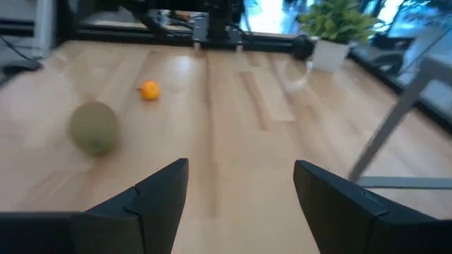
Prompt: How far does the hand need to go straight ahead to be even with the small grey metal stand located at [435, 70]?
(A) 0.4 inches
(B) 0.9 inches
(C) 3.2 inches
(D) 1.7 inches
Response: (C)

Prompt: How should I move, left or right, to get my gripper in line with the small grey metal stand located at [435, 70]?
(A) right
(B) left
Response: (A)

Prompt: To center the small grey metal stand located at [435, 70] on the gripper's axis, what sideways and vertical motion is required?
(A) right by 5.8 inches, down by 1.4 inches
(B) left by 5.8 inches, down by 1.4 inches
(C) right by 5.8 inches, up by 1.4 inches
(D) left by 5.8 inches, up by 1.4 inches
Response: (C)

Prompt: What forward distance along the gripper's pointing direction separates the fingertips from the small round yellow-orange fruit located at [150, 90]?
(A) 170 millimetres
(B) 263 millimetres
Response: (B)

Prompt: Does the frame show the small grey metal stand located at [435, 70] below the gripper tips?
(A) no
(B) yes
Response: (A)

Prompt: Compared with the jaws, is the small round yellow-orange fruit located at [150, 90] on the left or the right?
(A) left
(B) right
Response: (A)

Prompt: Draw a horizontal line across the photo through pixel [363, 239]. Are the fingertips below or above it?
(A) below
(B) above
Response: (B)

